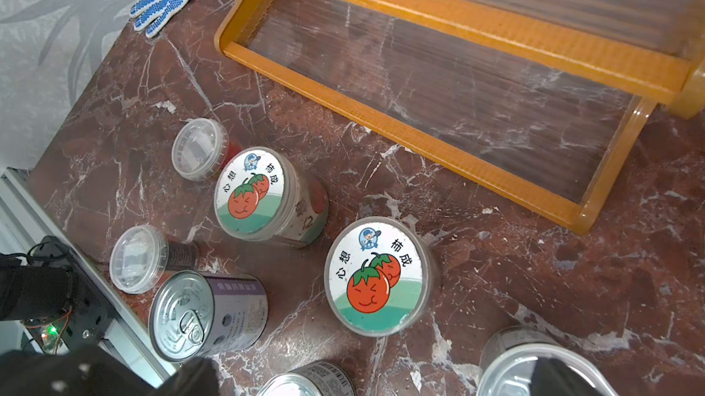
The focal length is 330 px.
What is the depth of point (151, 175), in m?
0.48
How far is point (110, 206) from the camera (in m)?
0.49
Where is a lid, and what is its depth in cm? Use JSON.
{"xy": [141, 251], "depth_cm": 37.2}
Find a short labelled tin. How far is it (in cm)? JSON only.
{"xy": [210, 311], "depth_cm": 29.8}
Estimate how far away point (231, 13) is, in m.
0.46
